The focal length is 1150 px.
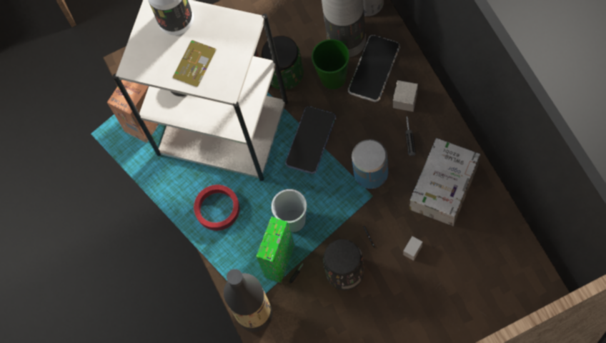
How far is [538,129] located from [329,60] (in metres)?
0.592

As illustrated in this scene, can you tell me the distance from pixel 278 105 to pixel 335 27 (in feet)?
0.733

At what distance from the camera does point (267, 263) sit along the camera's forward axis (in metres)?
2.306

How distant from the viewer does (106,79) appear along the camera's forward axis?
3354 millimetres

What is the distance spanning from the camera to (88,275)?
3.150 meters

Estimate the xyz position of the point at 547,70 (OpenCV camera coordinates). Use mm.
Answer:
(689, -286, 3246)

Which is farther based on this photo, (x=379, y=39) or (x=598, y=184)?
(x=379, y=39)

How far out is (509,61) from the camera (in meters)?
2.120

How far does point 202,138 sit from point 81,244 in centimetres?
79.1

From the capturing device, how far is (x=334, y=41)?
2.502 m

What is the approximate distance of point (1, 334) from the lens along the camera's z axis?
122.54 inches

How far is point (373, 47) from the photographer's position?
2602mm

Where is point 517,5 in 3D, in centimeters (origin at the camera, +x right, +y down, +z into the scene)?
(62.1, -48.1, 332.5)

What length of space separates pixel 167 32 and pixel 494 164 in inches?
32.72

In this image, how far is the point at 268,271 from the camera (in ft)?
7.774

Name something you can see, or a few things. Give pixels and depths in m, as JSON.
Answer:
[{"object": "bottle", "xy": [247, 301], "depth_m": 2.211}]

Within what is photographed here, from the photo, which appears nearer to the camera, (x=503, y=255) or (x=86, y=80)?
(x=503, y=255)

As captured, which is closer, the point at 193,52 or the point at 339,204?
the point at 193,52
